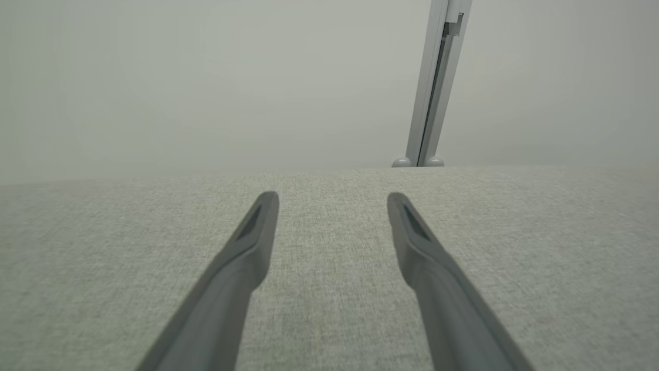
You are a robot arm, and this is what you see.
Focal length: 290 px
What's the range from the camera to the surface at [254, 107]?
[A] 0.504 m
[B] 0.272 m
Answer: A
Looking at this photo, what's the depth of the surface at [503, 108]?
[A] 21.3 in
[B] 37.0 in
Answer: A
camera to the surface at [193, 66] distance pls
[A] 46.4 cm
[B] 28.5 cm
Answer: A
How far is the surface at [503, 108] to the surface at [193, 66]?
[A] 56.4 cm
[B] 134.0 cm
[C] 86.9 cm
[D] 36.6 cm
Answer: A
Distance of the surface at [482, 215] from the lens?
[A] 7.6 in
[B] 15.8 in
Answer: A
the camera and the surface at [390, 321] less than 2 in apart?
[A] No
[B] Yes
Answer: A
